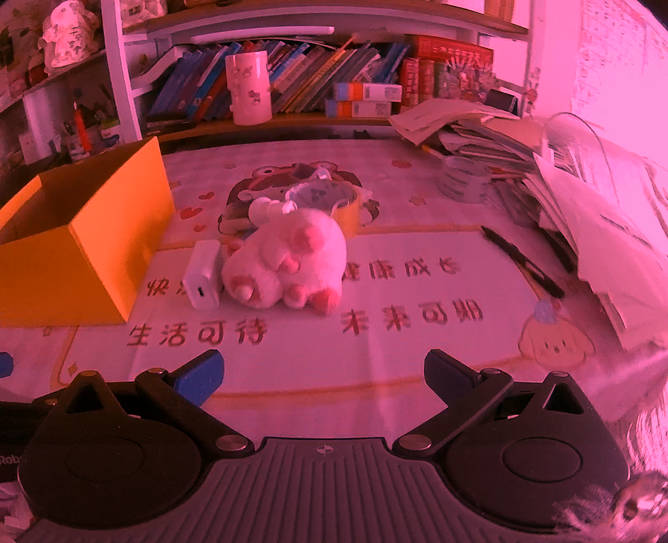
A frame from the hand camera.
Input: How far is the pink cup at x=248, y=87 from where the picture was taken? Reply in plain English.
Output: The camera is 21.0 in from the pink cup at x=248, y=87.
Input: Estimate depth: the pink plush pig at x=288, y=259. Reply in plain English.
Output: The pink plush pig at x=288, y=259 sits about 9.3 in away.
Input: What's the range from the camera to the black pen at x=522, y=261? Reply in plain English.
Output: 12.3 in, roughly.
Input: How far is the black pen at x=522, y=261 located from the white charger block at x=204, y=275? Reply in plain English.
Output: Best guess: 13.3 in.
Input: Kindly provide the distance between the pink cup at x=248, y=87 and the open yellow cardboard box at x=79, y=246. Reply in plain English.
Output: Somewhere around 19.6 in.
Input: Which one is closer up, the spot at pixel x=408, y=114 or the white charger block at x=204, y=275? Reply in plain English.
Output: Closer: the white charger block at x=204, y=275
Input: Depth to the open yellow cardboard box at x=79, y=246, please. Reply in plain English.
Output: It's about 7.5 in away.
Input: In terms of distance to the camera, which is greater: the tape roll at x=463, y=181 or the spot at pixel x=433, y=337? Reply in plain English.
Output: The tape roll at x=463, y=181 sits farther back.
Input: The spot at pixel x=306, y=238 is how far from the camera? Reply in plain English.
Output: The camera is 9.0 in from the spot at pixel x=306, y=238.
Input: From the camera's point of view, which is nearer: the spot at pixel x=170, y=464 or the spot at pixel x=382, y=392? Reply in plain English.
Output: The closer one is the spot at pixel x=170, y=464.
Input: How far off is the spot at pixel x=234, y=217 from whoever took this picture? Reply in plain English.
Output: Looks like 12.9 in.
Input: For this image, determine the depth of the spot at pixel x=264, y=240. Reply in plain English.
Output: Depth: 9.7 in.
